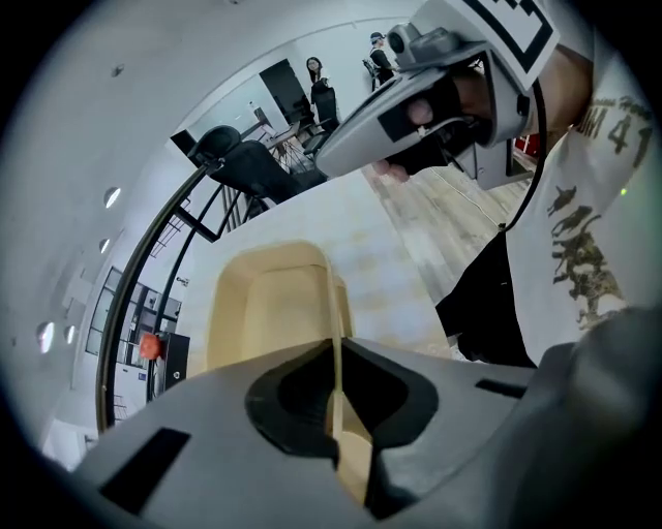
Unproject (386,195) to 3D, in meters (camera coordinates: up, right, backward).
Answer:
(0.664, 0.532, -1.432)

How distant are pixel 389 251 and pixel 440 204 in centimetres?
130.1

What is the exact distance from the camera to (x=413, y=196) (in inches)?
51.40

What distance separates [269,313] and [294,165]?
9.807 feet

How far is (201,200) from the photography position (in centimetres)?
233.1

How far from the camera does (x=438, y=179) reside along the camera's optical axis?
4.253 ft

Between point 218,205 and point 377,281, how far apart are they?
144.62 inches

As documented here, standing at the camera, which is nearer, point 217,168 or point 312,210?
point 312,210

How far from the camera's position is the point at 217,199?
107.30 inches

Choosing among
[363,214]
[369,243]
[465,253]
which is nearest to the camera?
[369,243]

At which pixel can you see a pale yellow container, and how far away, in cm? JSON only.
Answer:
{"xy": [274, 309], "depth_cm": 15.4}

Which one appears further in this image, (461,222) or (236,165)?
(461,222)

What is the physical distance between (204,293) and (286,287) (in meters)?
0.497

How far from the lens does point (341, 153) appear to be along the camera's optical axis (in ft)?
0.308

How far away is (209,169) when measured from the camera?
2.273 feet

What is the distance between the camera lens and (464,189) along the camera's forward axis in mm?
1118

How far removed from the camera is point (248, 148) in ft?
1.908

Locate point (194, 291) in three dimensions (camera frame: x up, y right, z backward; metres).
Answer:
(-0.112, -0.528, -0.482)
